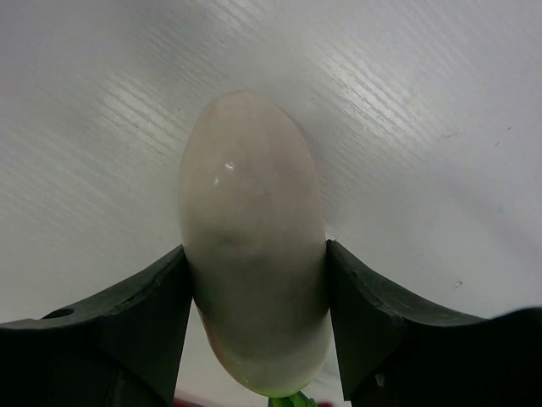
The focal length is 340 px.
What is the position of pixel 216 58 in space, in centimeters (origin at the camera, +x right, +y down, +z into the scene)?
(-2.3, -6.0, 13.7)

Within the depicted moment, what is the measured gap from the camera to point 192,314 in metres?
0.19

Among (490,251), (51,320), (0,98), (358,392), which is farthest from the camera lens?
(490,251)

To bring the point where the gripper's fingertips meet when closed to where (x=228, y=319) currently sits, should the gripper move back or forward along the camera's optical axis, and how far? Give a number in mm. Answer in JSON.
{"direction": "back", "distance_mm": 30}

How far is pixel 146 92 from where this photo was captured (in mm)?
143

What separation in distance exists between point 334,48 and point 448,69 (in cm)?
4.8

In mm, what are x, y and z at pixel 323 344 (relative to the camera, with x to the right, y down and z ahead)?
(21, 55, 133)

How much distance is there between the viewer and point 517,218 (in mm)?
159

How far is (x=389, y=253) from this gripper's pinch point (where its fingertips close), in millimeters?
67

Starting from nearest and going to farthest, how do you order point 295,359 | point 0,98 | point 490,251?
point 295,359 < point 0,98 < point 490,251

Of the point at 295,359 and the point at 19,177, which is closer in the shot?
the point at 295,359

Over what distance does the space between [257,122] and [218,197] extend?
0.091ft

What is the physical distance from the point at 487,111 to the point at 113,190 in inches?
6.79

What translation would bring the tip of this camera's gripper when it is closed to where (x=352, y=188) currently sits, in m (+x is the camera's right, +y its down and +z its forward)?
(0.042, -0.027, 0.007)

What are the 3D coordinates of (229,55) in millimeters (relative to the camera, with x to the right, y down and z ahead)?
(-18, -61, 136)

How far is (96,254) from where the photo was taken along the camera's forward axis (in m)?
0.17

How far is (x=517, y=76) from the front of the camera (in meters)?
0.14

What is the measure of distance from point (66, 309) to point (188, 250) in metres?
0.05

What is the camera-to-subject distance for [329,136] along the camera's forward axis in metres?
0.15

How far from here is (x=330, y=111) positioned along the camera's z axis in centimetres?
14.3

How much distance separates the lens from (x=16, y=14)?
133mm

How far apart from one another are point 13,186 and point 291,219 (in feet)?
0.47

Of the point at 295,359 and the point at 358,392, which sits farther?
the point at 295,359

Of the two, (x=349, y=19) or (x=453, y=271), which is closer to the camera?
(x=349, y=19)

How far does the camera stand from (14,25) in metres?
0.13

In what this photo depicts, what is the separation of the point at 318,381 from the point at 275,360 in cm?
10.0

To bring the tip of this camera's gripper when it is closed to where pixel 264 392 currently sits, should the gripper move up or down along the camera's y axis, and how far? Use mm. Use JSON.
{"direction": "down", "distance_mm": 55}
